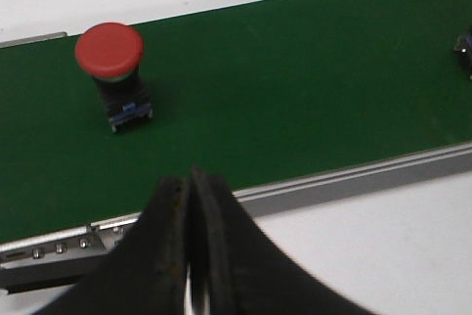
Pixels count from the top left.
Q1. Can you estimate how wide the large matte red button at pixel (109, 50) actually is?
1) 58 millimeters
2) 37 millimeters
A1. 2

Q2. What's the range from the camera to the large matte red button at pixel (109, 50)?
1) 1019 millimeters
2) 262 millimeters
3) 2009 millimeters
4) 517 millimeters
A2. 2

